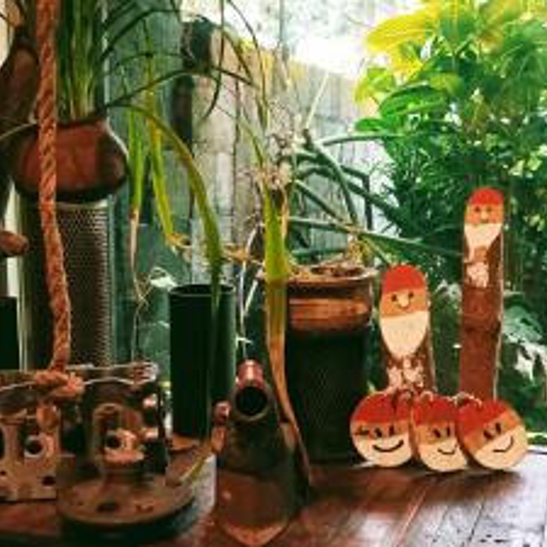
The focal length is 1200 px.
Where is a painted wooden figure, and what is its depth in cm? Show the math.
Location: (482, 292)
Opposite edges: (477, 395), (485, 188)
Span in pixels = sqrt((485 - 477)^2 + (395 - 188)^2) = 207 px
Real span: about 27.4 cm
Distance from the camera = focal length * real span / span in pixels = 1200 * 27.4 / 207 = 158.8 cm
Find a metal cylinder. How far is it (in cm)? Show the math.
Location: (79, 283)
Opposite edges: (74, 205), (74, 361)
Span in pixels = 361 - 205 = 156 px
Real span: about 22.4 cm
Distance from the camera = focal length * real span / span in pixels = 1200 * 22.4 / 156 = 172.3 cm
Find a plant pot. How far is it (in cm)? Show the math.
Location: (329, 356)
Opposite edges: (324, 460), (331, 268)
Span in pixels = sqrt((331 - 324)^2 + (460 - 268)^2) = 192 px
Real span: about 25.6 cm
Distance from the camera = focal length * real span / span in pixels = 1200 * 25.6 / 192 = 160.0 cm
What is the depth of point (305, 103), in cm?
200.1
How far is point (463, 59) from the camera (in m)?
1.86
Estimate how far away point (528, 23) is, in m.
1.81
